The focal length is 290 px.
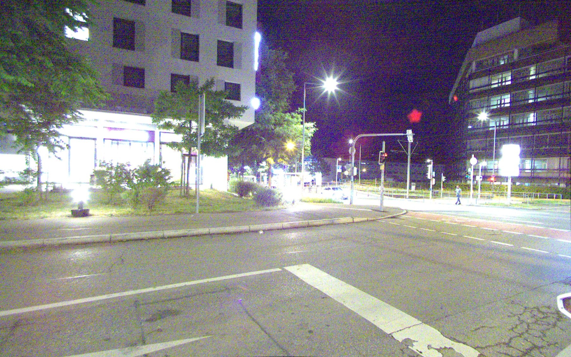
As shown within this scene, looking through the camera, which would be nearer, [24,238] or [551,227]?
[24,238]

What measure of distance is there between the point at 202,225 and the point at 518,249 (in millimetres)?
7442

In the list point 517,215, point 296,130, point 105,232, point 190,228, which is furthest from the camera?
point 296,130

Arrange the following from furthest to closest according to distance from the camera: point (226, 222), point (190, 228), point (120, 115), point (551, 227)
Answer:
point (120, 115) > point (551, 227) > point (226, 222) > point (190, 228)

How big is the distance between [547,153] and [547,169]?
252cm

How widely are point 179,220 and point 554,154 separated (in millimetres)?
60370

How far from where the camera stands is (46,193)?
12294 mm

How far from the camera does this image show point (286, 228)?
8.25 m

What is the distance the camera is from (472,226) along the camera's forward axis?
9.90 meters

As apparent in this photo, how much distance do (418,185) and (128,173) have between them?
63.2 metres

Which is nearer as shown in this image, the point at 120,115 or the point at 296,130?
the point at 120,115

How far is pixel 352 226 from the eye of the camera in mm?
9133

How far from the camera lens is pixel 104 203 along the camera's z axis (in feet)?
33.6

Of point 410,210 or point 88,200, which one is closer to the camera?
point 88,200

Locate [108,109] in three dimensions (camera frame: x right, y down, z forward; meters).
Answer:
(-9.69, -3.72, 15.83)

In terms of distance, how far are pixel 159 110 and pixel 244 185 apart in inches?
247

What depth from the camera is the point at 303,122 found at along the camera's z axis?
32.2m

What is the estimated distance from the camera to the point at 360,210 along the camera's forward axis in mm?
13113

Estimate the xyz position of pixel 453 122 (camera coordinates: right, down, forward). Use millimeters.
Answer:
(39736, -13445, 69913)

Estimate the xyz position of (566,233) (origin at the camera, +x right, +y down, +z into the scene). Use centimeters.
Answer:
(842, 154, 886)

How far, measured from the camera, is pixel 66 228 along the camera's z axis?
20.9 ft

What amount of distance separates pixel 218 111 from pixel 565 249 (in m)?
12.8

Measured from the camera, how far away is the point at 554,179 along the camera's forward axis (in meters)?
48.0
